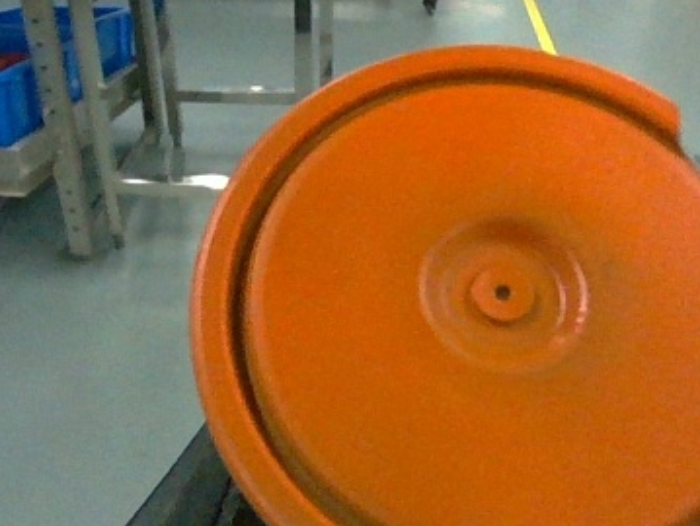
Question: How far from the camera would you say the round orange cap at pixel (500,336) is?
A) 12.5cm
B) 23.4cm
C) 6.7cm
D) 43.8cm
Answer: C

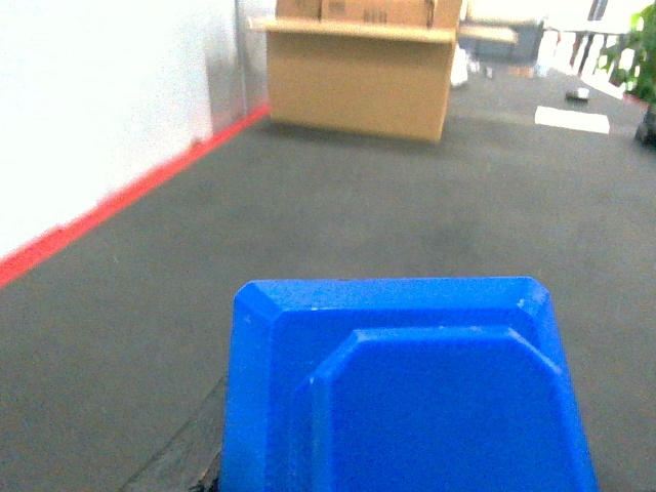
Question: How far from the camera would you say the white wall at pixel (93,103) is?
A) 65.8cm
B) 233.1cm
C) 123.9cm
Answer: A

